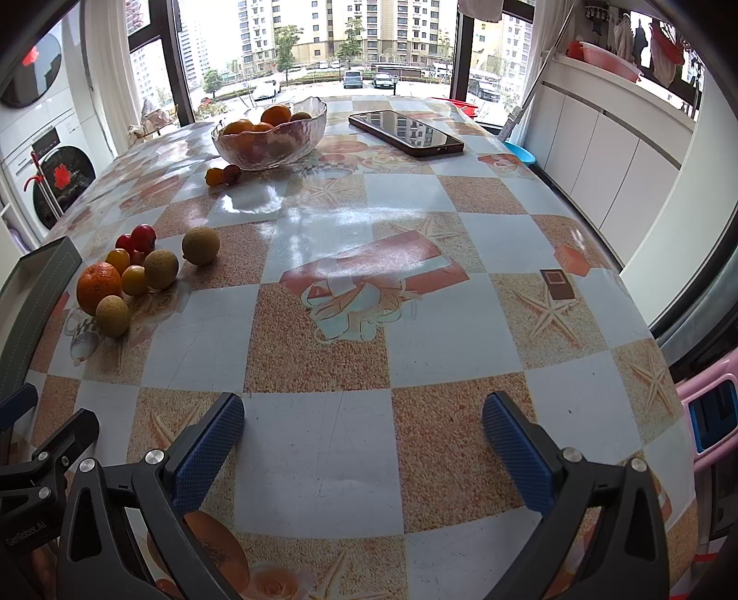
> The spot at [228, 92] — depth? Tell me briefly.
Roughly 182.8 cm from the viewpoint.
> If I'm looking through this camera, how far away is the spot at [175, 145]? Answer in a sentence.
It's about 36.3 cm away.
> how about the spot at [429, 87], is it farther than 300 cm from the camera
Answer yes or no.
no
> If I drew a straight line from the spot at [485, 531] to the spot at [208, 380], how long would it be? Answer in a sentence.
The distance is about 14.0 cm.
